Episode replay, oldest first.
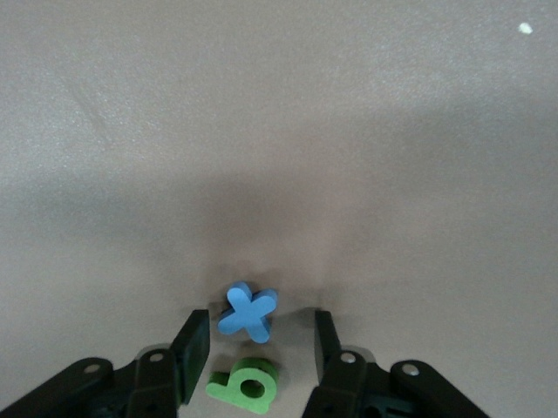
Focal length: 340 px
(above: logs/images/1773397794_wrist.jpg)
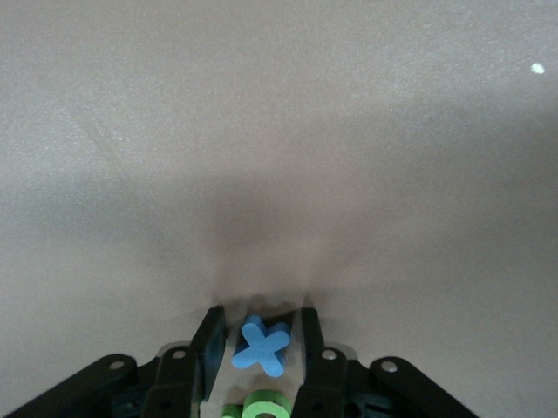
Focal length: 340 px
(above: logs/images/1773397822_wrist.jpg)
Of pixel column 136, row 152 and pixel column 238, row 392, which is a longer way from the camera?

pixel column 238, row 392

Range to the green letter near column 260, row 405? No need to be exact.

16 cm

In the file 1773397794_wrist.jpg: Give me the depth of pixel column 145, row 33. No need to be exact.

13 cm

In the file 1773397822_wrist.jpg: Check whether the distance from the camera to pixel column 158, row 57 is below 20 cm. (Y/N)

Y

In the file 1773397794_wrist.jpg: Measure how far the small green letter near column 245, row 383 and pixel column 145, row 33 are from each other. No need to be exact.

16 cm

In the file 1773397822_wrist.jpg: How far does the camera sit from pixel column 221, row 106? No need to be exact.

14 cm

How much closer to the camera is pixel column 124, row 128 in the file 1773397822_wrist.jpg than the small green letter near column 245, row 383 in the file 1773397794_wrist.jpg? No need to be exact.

3 cm

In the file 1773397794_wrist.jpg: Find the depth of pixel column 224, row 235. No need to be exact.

15 cm

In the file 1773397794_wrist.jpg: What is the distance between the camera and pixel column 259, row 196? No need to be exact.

15 cm

